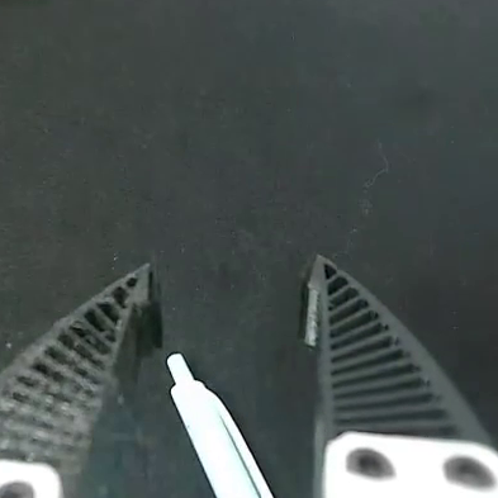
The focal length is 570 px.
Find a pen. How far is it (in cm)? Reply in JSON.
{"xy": [209, 425], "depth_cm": 18.5}
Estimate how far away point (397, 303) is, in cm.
21.0
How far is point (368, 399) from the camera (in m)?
0.09
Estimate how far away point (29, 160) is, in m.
0.26
